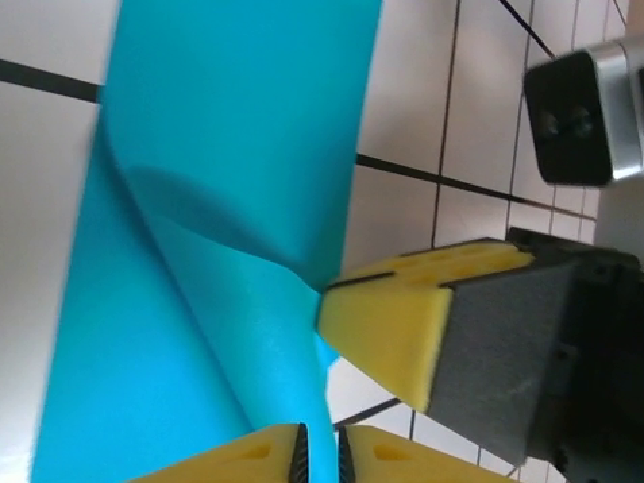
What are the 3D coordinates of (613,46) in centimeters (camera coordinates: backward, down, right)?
(-15.2, -5.5, 8.2)

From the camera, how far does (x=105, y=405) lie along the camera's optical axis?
4.80 inches

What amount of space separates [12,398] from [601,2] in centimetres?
52.3

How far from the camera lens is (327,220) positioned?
182 mm

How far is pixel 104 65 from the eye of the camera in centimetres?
11.4

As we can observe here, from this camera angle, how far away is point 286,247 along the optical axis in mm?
167

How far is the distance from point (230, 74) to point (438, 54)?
124 mm

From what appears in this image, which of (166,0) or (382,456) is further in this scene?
(166,0)

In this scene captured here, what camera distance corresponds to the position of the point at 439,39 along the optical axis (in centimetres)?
23.3

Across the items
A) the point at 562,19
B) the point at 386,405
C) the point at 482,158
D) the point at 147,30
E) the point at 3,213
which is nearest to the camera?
the point at 3,213

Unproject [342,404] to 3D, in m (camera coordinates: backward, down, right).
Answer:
(-0.201, 0.062, 0.008)

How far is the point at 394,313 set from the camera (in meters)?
0.145

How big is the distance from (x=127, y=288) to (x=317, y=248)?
2.83 inches

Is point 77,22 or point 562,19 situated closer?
point 77,22

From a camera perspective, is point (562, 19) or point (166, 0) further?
point (562, 19)

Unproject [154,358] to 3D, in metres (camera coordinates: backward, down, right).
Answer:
(-0.131, 0.029, -0.042)

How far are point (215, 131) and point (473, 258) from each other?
0.285ft

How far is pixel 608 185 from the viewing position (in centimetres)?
16.1

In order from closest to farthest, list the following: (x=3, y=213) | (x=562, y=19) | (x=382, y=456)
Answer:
(x=382, y=456) → (x=3, y=213) → (x=562, y=19)

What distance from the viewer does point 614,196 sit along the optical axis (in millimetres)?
178

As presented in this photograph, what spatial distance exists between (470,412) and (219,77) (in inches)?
4.37

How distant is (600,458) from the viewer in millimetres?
144
